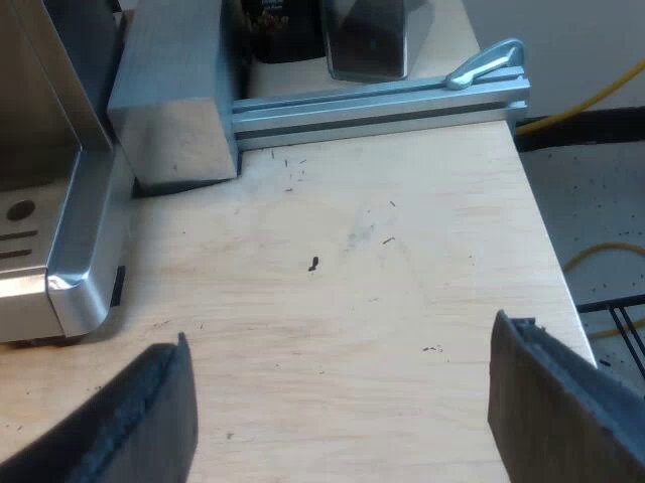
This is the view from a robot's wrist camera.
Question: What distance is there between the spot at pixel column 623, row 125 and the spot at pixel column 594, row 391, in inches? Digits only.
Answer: 66.1

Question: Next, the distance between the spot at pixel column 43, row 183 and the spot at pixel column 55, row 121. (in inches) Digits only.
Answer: 1.8

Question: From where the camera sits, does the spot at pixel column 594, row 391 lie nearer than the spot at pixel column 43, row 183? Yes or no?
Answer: Yes

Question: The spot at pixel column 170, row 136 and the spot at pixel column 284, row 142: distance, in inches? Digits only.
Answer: 3.9

